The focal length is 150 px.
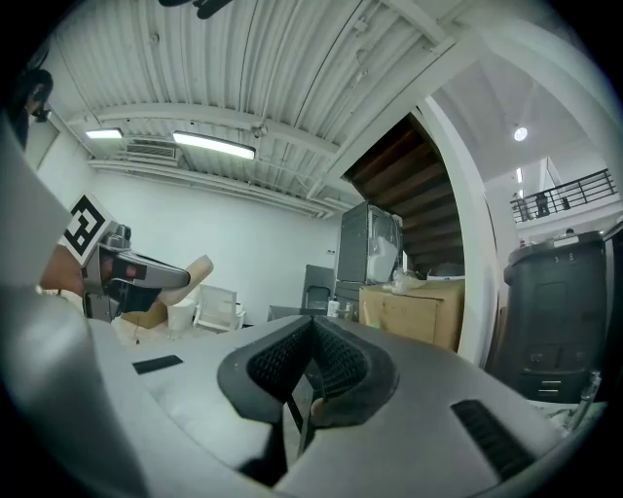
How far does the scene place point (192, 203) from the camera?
2.409 meters

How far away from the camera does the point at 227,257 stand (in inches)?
99.87

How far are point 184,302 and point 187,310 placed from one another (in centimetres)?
12.1

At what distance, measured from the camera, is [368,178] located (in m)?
2.051

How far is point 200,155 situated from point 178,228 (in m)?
1.440

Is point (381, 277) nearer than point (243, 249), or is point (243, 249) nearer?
point (381, 277)

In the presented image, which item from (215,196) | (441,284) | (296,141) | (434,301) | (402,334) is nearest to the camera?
(434,301)

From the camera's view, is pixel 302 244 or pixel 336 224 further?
pixel 336 224

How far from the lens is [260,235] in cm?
284.5

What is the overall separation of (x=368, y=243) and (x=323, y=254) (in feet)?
6.556

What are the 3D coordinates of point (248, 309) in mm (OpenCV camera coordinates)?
(-1201, 1209, 2489)

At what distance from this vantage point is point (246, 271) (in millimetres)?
2620

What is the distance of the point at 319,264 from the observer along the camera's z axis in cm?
321.7

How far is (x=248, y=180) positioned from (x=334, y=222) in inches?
85.97

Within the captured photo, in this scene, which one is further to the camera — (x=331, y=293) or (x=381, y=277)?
(x=331, y=293)

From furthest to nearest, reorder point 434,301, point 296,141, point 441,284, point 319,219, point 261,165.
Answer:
1. point 319,219
2. point 261,165
3. point 296,141
4. point 441,284
5. point 434,301

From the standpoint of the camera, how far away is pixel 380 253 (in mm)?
1343

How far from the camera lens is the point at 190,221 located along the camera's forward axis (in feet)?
7.746

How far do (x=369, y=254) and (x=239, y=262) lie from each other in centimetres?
231.8

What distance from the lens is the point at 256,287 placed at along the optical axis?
8.629ft

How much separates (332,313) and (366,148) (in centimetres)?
179.2

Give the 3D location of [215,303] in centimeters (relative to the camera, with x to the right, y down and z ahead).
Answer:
(-111.6, 67.5, 144.0)

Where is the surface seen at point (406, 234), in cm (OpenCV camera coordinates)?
(159.6, -17.6, 226.4)
